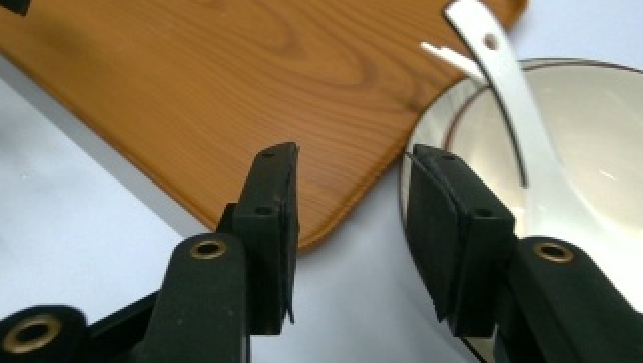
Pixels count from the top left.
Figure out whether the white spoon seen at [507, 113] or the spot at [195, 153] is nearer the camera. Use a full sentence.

Of the spot at [195, 153] and the white spoon seen at [507, 113], the shallower in depth is the white spoon seen at [507, 113].

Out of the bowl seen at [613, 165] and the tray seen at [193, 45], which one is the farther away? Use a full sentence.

Given the bowl seen at [613, 165] and the tray seen at [193, 45], the farther one from the lens is the tray.

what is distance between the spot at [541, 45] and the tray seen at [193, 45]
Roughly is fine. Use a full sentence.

The Euclidean distance from the spot at [541, 45] to the tray seen at [193, 45] measures 9 in.

